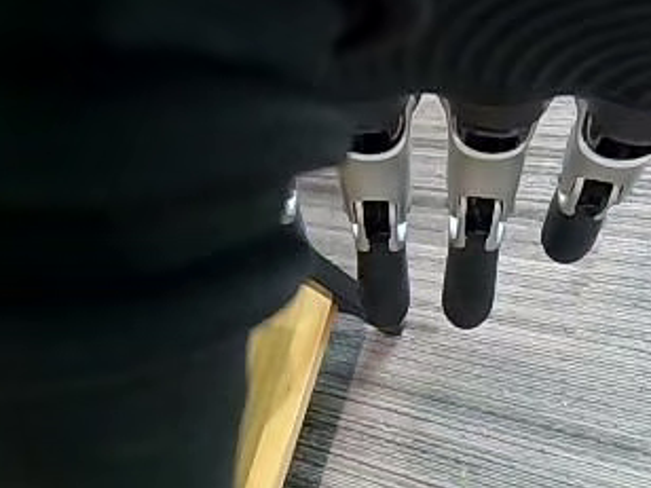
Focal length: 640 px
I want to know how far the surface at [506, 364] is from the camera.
593 millimeters

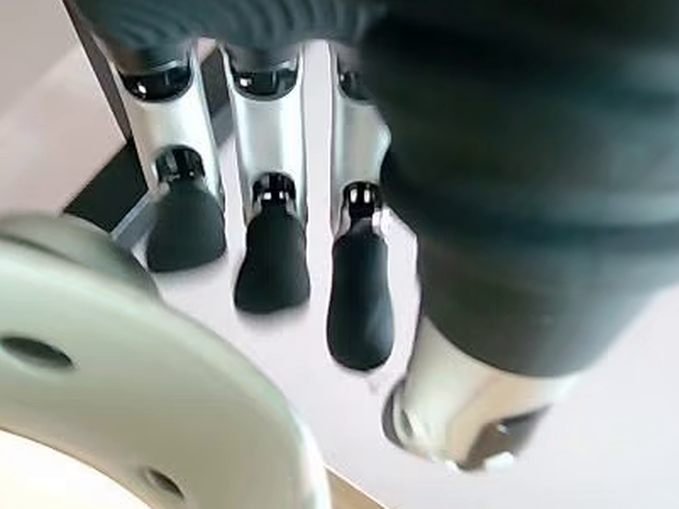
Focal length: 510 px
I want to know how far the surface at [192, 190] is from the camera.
143 millimeters

